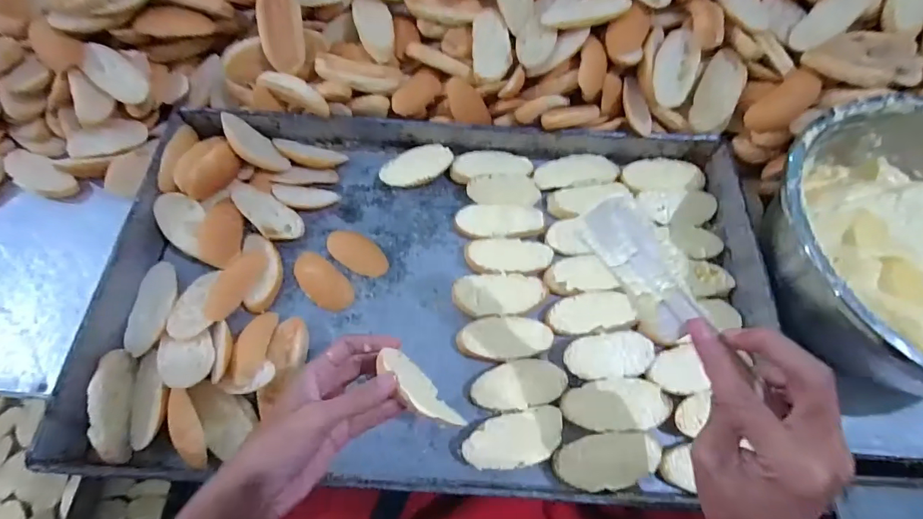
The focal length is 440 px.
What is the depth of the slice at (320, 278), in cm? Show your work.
Edges: (297, 257), (347, 307)
Physical size: about 7.4 cm
Apparent size = sqrt((347 - 297)^2 + (307 - 257)^2) = 71 px
Distance = focal length * physical size / apparent size = 440 * 7.4 / 71 = 45.9 cm
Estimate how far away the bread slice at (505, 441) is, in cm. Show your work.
Edges: (460, 451), (562, 429)
Physical size: about 9.2 cm
Apparent size = sqrt((562 - 460)^2 + (451 - 429)^2) = 104 px
Distance = focal length * physical size / apparent size = 440 * 9.2 / 104 = 38.9 cm
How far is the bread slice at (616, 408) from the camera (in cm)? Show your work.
Edges: (560, 406), (672, 403)
Physical size: about 10.2 cm
Apparent size = sqrt((672 - 560)^2 + (406 - 403)^2) = 112 px
Distance = focal length * physical size / apparent size = 440 * 10.2 / 112 = 40.1 cm
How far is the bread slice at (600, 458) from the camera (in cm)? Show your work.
Edges: (552, 465), (660, 460)
Physical size: about 9.4 cm
Apparent size = sqrt((660 - 552)^2 + (465 - 460)^2) = 108 px
Distance = focal length * physical size / apparent size = 440 * 9.4 / 108 = 38.3 cm
